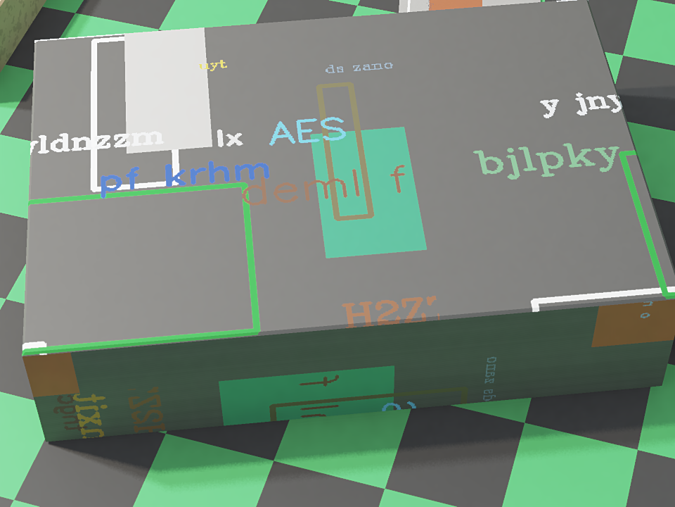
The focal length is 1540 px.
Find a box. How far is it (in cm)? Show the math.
Pixel: (335, 221)
Endpoints: (27, 242), (647, 186)
Span in the image = √((647 - 27)² + (242 - 186)²) = 623 px
Real span ≈ 18.7 cm
Distance = focal length · real span / span in the image = 1540 · 18.7 / 623 = 46.2 cm
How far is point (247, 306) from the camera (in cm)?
43.8
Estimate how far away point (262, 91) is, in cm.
49.6
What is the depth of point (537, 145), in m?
0.48
